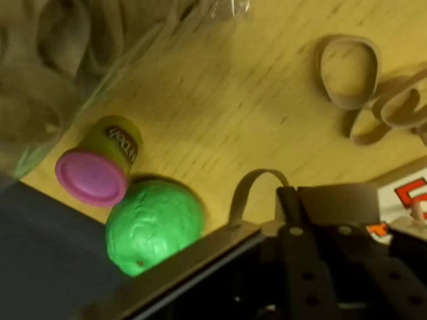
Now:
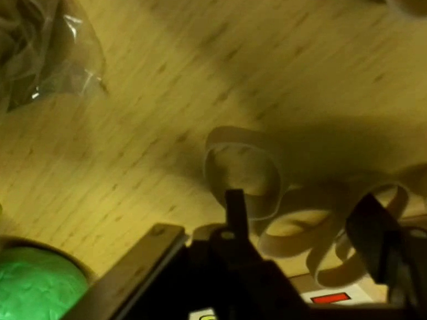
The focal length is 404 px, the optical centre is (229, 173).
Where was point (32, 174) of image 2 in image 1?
[176, 103]
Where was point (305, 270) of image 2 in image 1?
[387, 164]
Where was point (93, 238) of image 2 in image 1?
[212, 162]
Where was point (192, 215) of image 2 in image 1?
[298, 124]
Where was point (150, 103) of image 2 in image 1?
[281, 23]
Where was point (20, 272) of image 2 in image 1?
[157, 190]
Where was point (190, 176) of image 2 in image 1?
[302, 85]
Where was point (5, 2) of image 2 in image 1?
out of view
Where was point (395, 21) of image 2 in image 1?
out of view
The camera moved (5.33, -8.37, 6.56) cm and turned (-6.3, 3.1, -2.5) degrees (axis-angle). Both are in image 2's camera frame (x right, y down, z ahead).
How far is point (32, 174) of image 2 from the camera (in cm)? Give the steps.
In image 1: (176, 103)
Lens distortion: small
Corrected for the turn = (176, 103) rotated by (6.3, -3.1, 2.5) degrees = (156, 53)
Parallax in x = 156 - 32 = 124 px
Pixels from centre = 156 - 229 = -73 px
Depth = (focal length · move right - pixels from centre · move ahead) / parallax = (404 · 5.33 - (-73) · 6.56) / 124 = (2153.32 - (-478.88)) / 124 = 2632.2 / 124 = 21.2 cm
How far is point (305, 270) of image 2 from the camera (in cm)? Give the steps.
In image 1: (387, 164)
Lens distortion: small
Corrected for the turn = (387, 164) rotated by (6.3, -3.1, 2.5) degrees = (365, 126)
Parallax in y = 126 - 270 = -144 px
Pixels from centre = 126 - 173 = -47 px
Depth = (focal length · move down - pixels from centre · move ahead) / parallax = (404 · (-8.37) - (-47) · 6.56) / (-144) = (-3381.48 - (-308.32)) / (-144) = -3073.16 / (-144) = 21.3 cm
